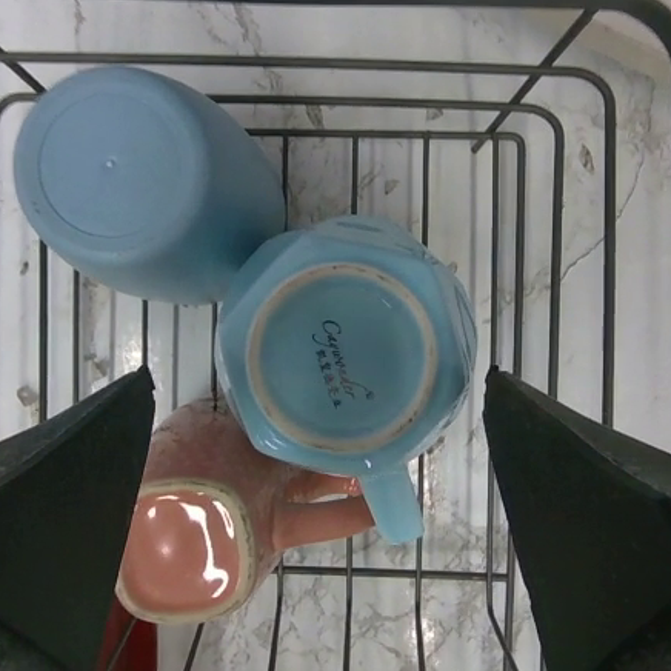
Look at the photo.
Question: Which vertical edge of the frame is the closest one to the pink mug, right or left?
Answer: Left

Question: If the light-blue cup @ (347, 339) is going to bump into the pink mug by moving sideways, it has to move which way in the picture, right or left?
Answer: Left

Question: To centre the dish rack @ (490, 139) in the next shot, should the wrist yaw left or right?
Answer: Right

